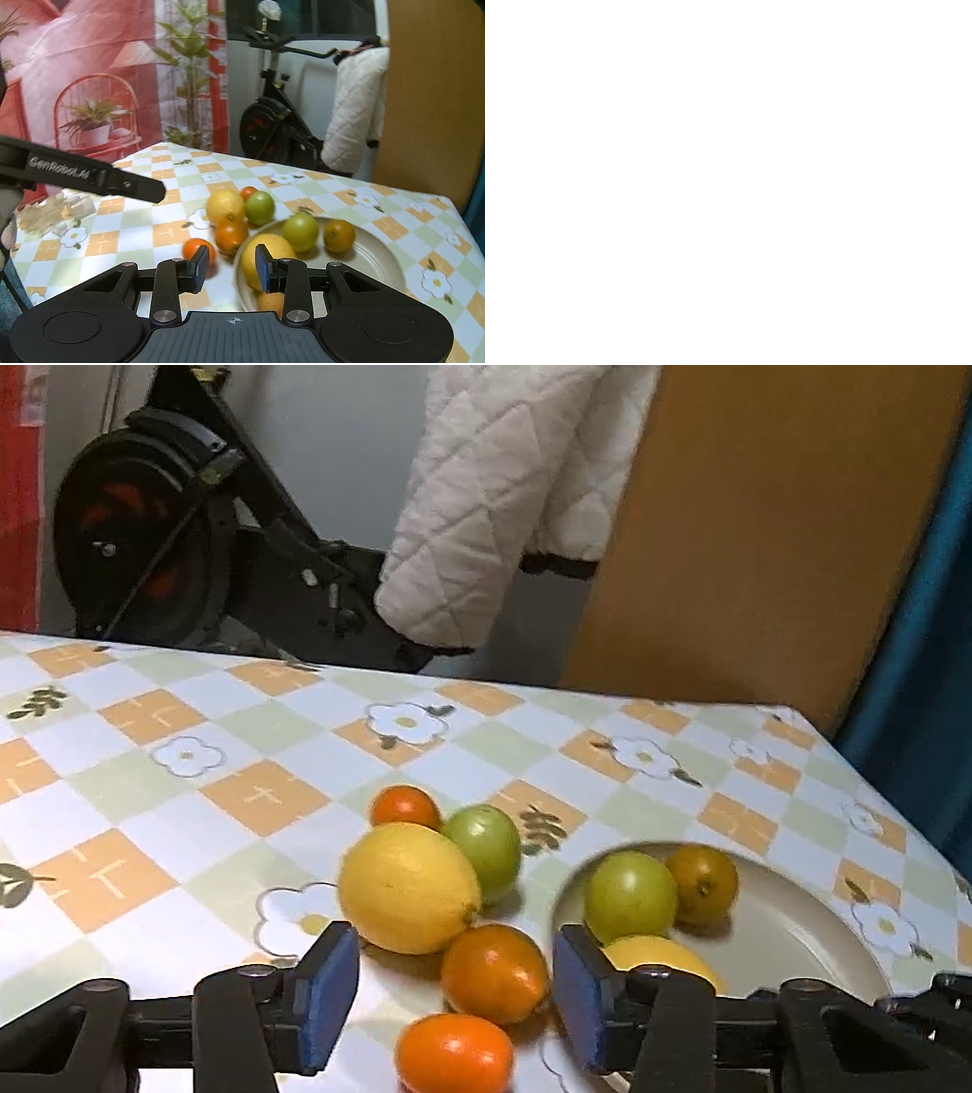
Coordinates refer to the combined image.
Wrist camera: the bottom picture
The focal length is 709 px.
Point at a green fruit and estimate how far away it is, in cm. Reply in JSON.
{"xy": [486, 851], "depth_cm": 32.9}
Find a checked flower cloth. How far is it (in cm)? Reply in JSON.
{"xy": [92, 796], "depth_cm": 34.9}
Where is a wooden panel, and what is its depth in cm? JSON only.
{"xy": [800, 419], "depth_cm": 56.4}
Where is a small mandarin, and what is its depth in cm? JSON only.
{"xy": [455, 1060], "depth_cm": 23.9}
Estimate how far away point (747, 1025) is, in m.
0.09
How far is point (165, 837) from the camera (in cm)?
33.9
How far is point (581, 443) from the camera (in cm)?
79.6
